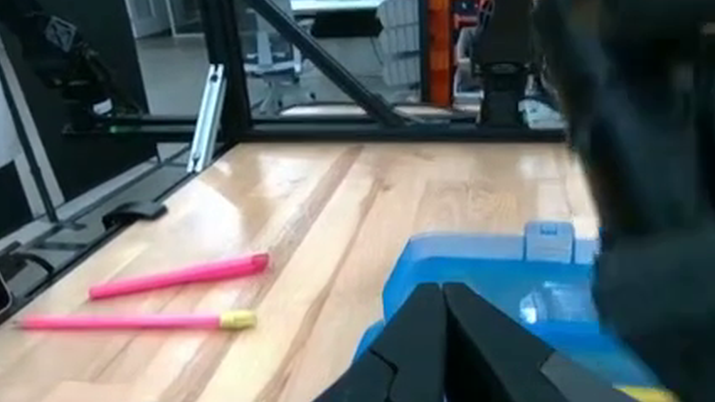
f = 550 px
The spot at [227, 308] appears at a camera distance of 39.2cm.
The spot at [167, 24] appears at a camera distance of 472.3cm.
The spot at [389, 244] appears at a camera distance of 45.6cm.
The spot at [392, 354] appears at a camera distance of 7.3cm.
The spot at [549, 305] appears at a camera distance of 35.8cm.
The spot at [244, 243] appears at a camera distance of 48.2cm.
